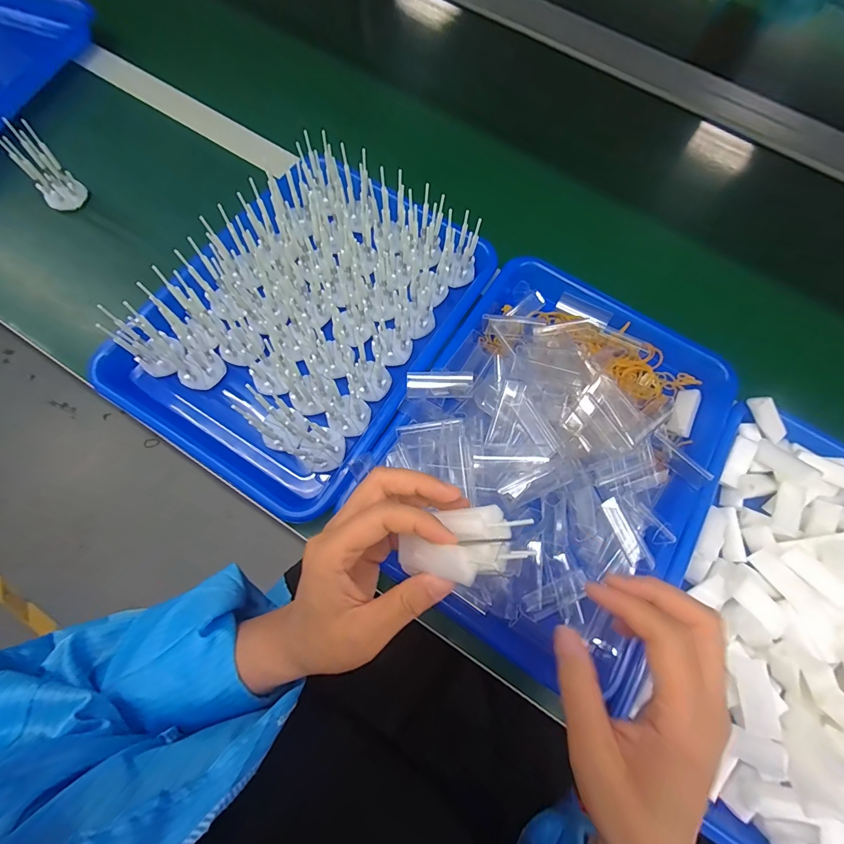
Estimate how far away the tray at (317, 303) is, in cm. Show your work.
Edge pixels: (400, 171), (196, 461)
Real span: about 33.6 cm
Span in pixels = sqrt((400 - 196)^2 + (461 - 171)^2) = 355 px
Focal length: about 390 px
Depth = focal length * real span / span in pixels = 390 * 33.6 / 355 = 36.9 cm
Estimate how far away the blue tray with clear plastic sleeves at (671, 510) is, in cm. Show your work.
Edge pixels: (642, 314), (457, 648)
Real span: about 32.7 cm
Span in pixels = sqrt((642 - 457)^2 + (648 - 314)^2) = 382 px
Depth = focal length * real span / span in pixels = 390 * 32.7 / 382 = 33.4 cm
